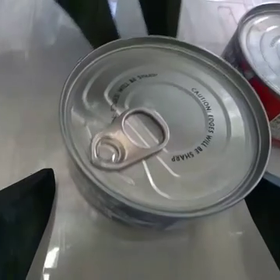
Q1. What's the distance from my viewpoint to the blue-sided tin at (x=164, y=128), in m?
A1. 0.094

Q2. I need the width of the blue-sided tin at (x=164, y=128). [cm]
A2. 7.6

